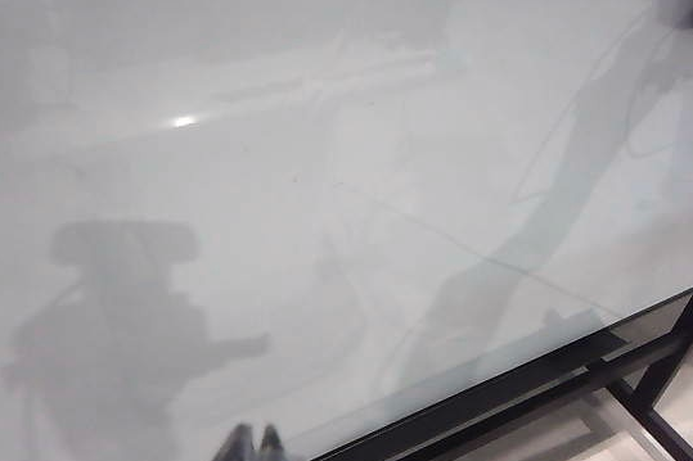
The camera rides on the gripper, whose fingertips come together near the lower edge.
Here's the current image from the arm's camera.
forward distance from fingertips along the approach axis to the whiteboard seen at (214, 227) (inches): 9
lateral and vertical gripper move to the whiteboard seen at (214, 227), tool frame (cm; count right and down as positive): (-5, 10)
